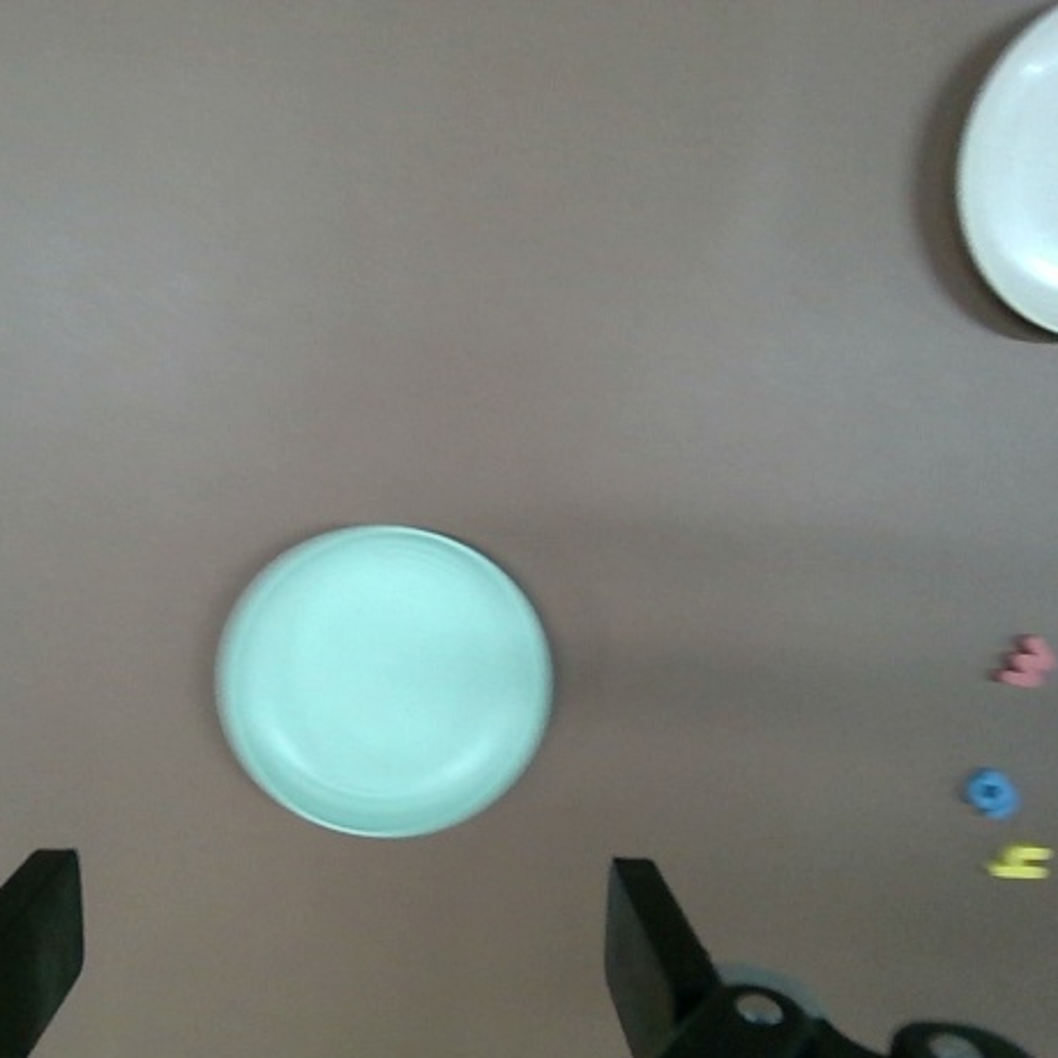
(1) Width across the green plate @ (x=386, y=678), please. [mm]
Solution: 206 mm
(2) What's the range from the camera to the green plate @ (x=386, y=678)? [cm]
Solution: 57.1 cm
